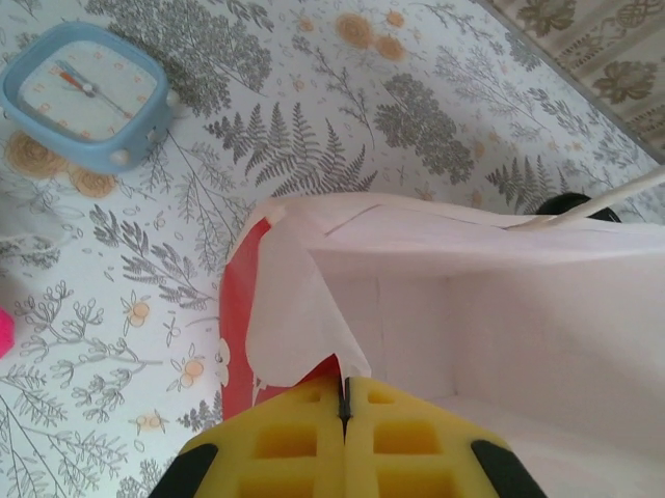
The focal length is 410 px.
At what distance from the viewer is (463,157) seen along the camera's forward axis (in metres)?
0.430

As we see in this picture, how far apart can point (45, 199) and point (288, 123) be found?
0.654ft

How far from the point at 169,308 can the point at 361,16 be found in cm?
34.5

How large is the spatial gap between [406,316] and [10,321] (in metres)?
0.280

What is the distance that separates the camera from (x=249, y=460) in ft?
0.199

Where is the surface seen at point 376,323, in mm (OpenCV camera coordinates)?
(34, 61, 337)

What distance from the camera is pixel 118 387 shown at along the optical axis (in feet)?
0.924

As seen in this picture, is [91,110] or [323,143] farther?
[323,143]

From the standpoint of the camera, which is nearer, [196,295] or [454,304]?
[196,295]

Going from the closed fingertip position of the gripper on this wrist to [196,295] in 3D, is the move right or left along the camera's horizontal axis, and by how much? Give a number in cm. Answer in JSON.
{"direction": "left", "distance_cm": 10.9}

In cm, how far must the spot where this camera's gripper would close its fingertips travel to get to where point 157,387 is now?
24.5

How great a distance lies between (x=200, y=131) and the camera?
1.105ft

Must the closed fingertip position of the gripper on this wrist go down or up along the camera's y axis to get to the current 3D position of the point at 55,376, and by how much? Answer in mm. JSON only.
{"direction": "down", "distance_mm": 51}

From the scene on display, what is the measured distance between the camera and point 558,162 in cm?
47.9

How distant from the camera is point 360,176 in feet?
1.250

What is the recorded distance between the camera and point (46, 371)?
0.882ft

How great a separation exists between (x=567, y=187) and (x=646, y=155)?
6.65 inches

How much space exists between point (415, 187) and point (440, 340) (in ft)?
0.491

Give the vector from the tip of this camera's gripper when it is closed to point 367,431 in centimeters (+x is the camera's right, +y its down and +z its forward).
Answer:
(0.3, -0.4, -2.6)

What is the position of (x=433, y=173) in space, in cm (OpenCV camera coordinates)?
(9.9, -7.7, 41.2)

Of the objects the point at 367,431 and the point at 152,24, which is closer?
the point at 367,431

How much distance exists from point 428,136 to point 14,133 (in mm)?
354

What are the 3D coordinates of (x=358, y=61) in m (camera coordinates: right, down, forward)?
(0.023, -0.190, 0.406)

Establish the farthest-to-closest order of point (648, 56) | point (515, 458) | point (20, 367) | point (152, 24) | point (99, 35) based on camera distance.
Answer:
point (648, 56) → point (152, 24) → point (99, 35) → point (20, 367) → point (515, 458)

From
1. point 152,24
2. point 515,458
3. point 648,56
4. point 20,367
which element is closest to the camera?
point 515,458

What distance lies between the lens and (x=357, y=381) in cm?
8.7

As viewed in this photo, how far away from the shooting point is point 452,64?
17.71 inches
